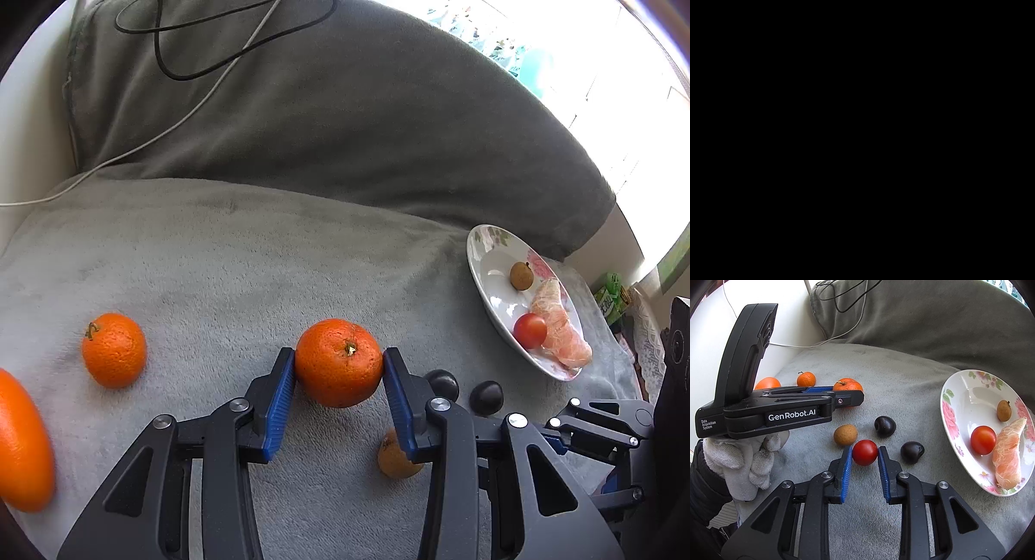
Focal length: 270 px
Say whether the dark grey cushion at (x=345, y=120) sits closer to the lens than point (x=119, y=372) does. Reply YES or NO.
NO
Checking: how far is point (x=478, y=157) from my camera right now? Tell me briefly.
Approximately 239 mm.
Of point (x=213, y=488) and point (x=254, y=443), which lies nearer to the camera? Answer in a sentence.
Point (x=213, y=488) is closest.
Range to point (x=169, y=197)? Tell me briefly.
Around 172 mm.
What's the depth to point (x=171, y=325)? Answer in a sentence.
I'd say 121 mm.
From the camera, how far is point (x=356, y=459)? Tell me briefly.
Maybe 110 mm.
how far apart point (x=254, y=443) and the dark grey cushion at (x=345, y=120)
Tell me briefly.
237 mm or so.
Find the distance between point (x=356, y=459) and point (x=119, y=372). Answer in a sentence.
The distance is about 118 mm.
